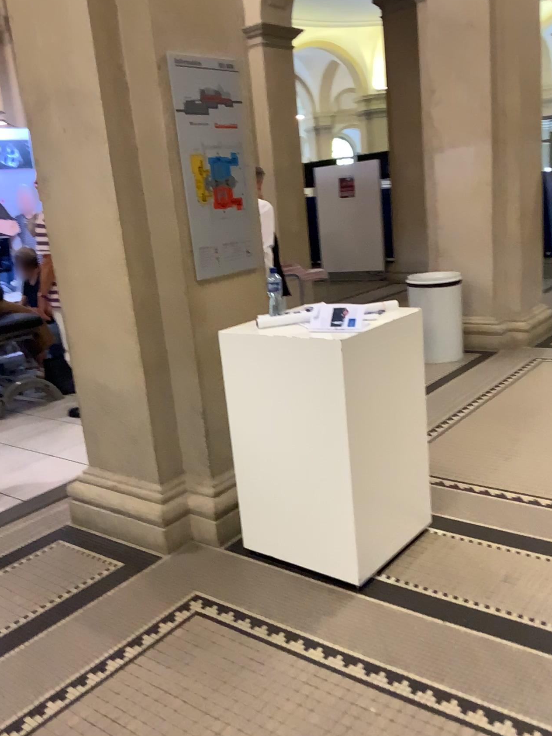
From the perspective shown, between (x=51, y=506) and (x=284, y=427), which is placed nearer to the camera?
(x=284, y=427)

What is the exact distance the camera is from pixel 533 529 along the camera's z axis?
3.01 m

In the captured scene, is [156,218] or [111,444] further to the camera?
[111,444]

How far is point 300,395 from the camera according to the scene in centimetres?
260

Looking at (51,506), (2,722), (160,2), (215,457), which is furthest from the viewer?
(51,506)

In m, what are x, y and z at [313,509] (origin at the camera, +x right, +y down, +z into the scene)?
(0.15, 0.55, 2.71)

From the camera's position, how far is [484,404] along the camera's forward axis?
4671mm

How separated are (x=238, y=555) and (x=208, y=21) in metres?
2.27

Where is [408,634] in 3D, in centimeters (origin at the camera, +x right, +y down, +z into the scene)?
(46, 91, 238)

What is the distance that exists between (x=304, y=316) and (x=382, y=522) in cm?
88

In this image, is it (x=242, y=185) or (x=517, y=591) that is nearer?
(x=517, y=591)

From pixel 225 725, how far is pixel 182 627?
55 centimetres

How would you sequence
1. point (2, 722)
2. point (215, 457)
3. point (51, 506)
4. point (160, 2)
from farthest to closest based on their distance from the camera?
1. point (51, 506)
2. point (215, 457)
3. point (160, 2)
4. point (2, 722)

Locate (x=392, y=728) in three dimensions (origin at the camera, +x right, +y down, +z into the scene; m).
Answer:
(0.33, 1.03, 1.98)

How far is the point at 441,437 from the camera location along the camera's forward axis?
4147mm

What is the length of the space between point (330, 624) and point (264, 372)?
3.12 ft

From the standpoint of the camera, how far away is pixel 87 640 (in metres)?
2.53

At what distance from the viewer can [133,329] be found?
3015mm

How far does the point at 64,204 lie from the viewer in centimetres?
307

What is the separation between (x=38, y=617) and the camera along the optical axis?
2.72m

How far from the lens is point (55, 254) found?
3.20 meters

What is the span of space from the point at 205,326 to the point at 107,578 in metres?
1.16

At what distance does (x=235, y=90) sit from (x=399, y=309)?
1.26 metres
